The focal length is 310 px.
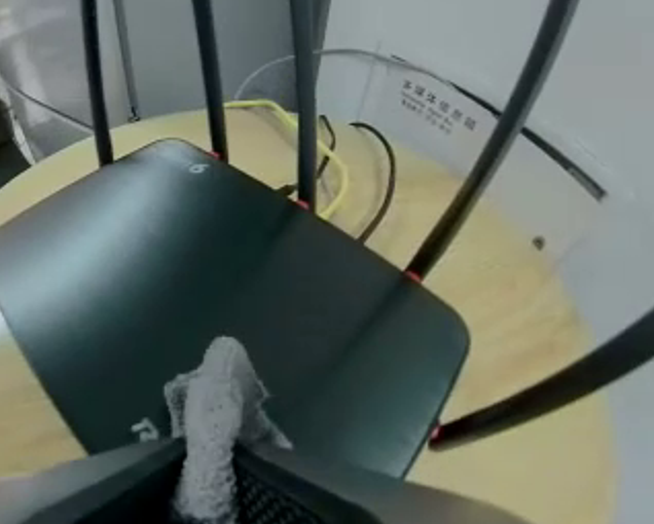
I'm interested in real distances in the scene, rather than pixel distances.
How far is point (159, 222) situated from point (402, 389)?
15.0cm

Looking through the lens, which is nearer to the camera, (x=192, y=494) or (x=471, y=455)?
(x=192, y=494)

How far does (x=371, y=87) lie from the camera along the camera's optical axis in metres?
0.435

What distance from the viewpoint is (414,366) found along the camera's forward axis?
14.5 cm

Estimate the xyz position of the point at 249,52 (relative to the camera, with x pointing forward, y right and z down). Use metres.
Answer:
(0.497, -0.109, -0.376)

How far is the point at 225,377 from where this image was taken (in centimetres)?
10.8

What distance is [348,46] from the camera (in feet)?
1.391

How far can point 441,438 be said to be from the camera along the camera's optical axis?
0.462 feet

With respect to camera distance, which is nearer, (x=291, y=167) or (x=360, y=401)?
(x=360, y=401)

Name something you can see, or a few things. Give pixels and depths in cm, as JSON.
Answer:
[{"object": "cloth", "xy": [210, 426], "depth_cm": 8.9}]

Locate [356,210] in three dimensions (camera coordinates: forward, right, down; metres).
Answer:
(0.290, 0.027, -0.045)

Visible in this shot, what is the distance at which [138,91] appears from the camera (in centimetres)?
34.0

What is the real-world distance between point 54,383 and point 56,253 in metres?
0.076

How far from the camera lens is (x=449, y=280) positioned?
268 millimetres

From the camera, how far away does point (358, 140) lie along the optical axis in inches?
15.03

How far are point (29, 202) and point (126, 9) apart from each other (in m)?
0.264

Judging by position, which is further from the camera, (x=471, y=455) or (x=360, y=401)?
(x=471, y=455)

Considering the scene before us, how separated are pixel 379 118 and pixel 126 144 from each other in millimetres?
340
